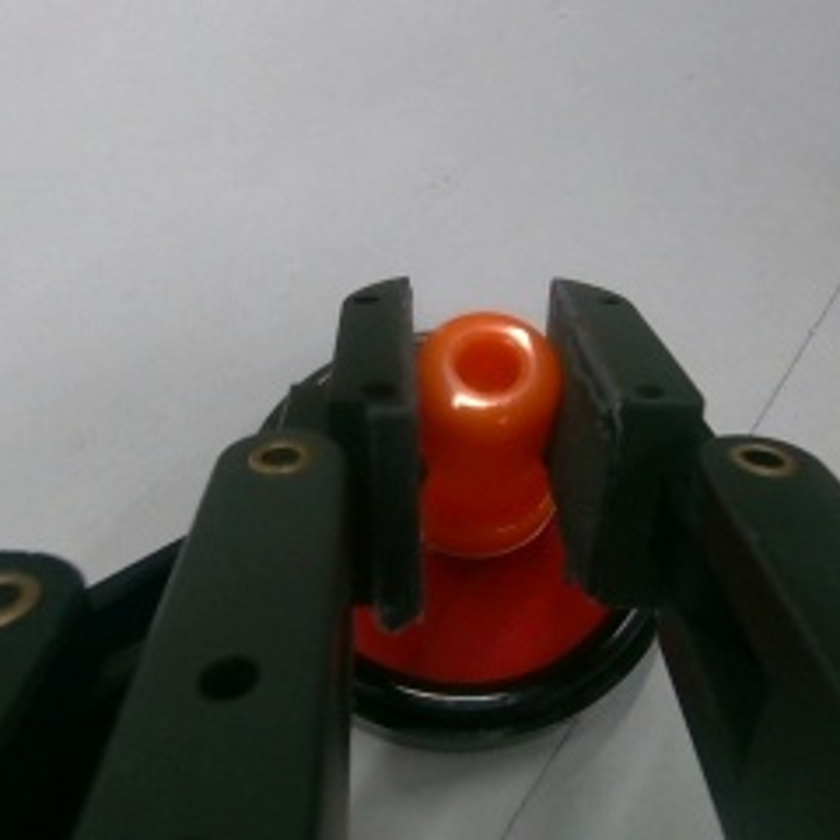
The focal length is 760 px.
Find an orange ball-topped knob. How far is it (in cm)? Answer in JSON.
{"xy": [484, 362], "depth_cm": 9.8}
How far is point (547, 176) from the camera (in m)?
0.179
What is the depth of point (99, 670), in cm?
6.4
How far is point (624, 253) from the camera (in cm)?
16.5
